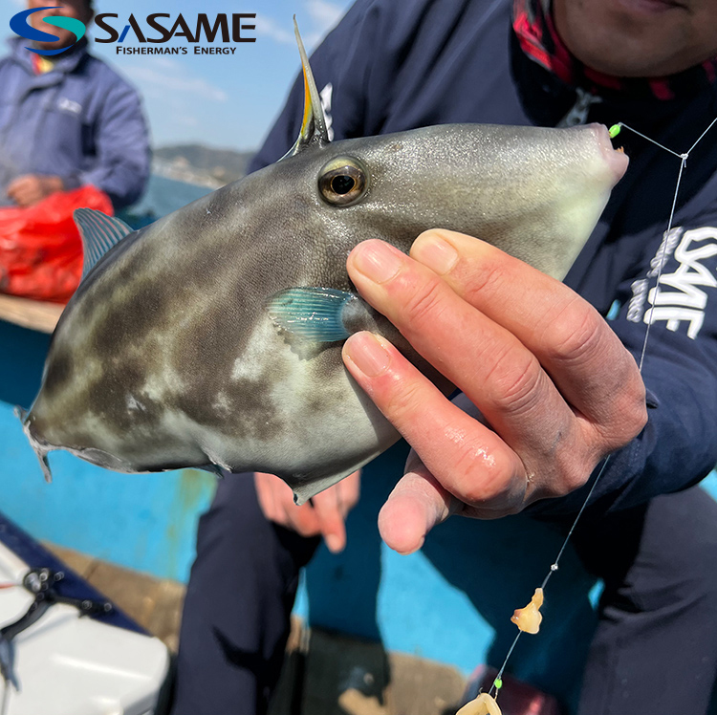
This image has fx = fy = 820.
Prompt: Need depth of the filefish from the camera. Answer in centimeters.
Response: 25.8

Prompt: Give me the depth of point <348, 302>. Answer in centimeters.
Response: 25.8

Prompt: Estimate how far from the lens point <423, 214> is. Answer in centimeters.
Response: 24.9

Prompt: What's the camera's distance to point <506, 292>? Answer in centimeters.
Response: 24.4

Prompt: Guess how far point <629, 3> is from the lens. Answer in centimeters.
Response: 34.1

Prompt: How much is the distance from point <506, 292> to the filefish seen at <286, 294>? Answer in centimeters.
Response: 6.8

